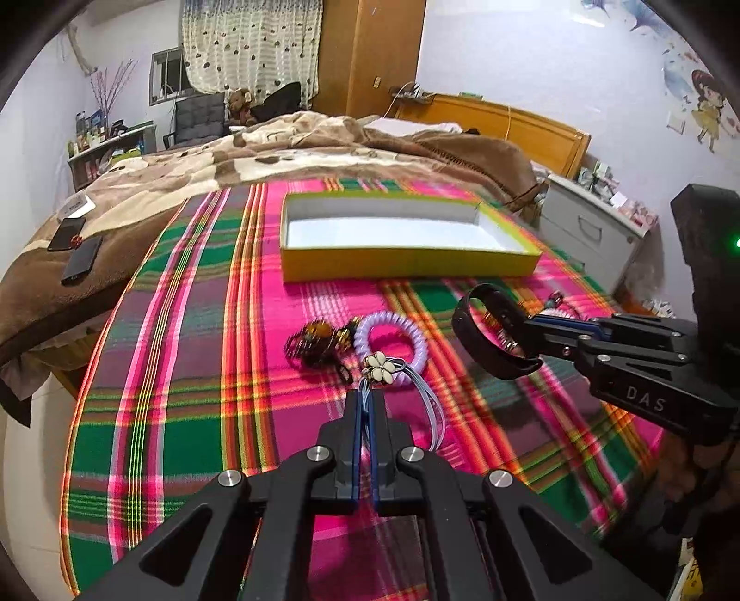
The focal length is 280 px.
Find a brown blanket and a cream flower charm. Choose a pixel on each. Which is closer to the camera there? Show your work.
Brown blanket: pixel (139, 195), depth: about 50.2 cm
Cream flower charm: pixel (379, 370), depth: about 13.9 cm
Compare the depths: 13.9 < 50.2
Closer: cream flower charm
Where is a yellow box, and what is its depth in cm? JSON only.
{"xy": [353, 234], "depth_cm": 31.0}
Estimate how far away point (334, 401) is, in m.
0.160
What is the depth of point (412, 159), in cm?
95.2
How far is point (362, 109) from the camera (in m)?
1.654
